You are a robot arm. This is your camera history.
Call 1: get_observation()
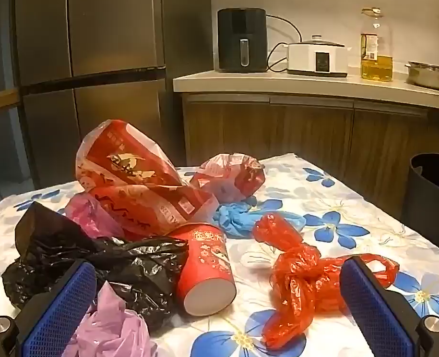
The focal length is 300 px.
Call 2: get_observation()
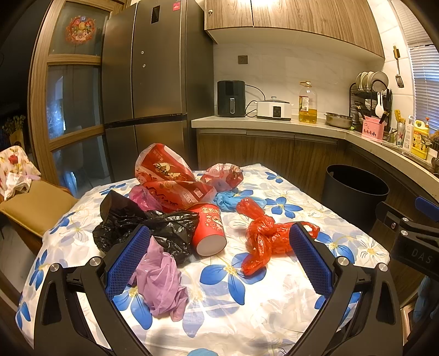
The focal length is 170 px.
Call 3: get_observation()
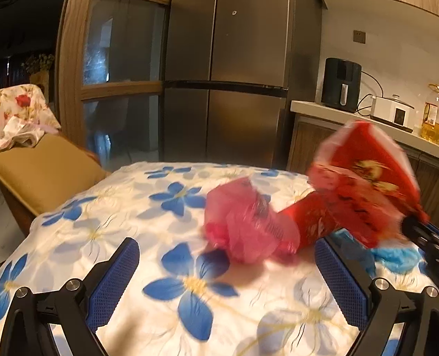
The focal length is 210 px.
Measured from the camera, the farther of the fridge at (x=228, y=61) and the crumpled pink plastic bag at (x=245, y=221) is the fridge.
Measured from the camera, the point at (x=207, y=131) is 103 cm away.
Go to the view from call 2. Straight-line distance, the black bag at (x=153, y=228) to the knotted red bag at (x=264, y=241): 17 cm.
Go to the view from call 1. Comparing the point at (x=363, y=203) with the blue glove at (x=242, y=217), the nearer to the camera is the blue glove at (x=242, y=217).
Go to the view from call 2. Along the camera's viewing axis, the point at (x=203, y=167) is 114 cm out.
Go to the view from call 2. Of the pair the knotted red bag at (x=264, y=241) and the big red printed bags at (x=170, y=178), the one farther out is the big red printed bags.
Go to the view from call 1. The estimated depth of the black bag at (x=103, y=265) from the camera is 25 cm.
